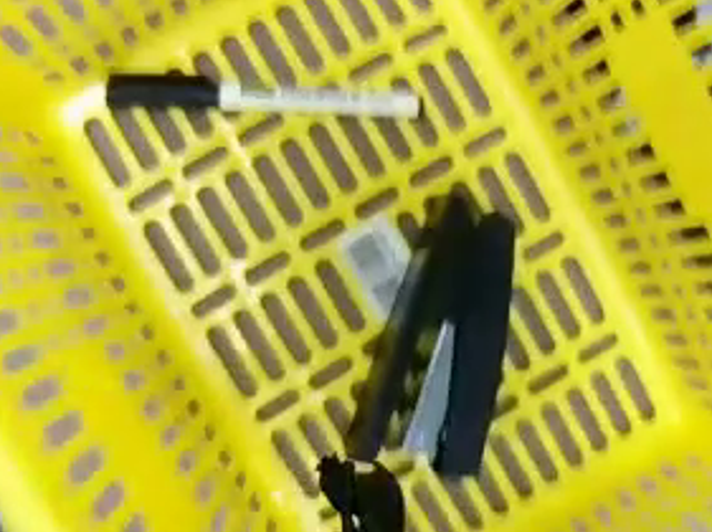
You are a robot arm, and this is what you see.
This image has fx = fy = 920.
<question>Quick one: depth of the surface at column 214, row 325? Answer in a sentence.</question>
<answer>From where the picture was taken, the surface at column 214, row 325 is about 40.1 cm away.</answer>
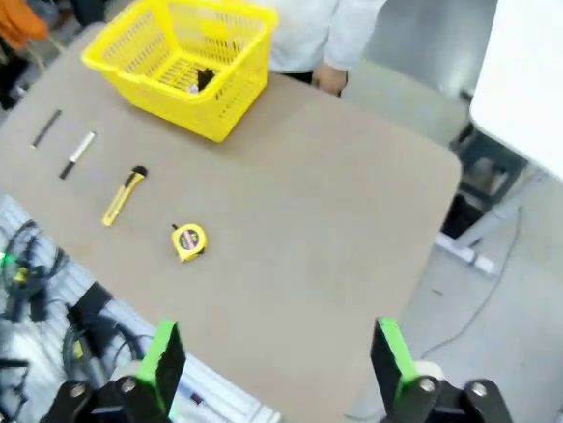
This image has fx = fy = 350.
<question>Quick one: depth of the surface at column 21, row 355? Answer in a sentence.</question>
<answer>From where the picture was taken, the surface at column 21, row 355 is about 70.3 cm away.</answer>
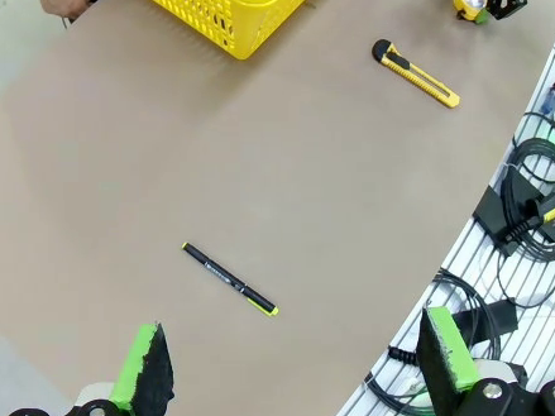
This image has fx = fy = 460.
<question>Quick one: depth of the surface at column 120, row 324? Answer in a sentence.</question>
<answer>From where the picture was taken, the surface at column 120, row 324 is about 50.0 cm away.</answer>
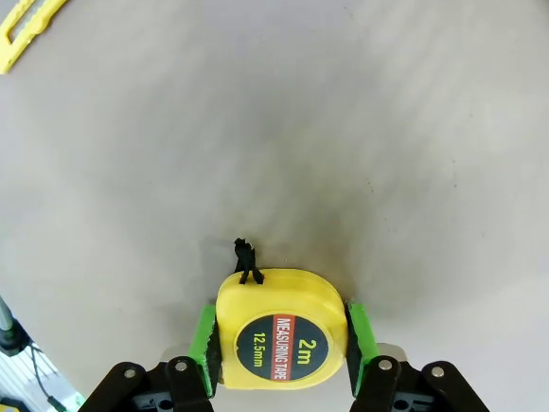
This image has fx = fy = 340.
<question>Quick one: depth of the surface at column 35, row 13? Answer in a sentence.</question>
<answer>From where the picture was taken, the surface at column 35, row 13 is about 11.0 cm away.</answer>
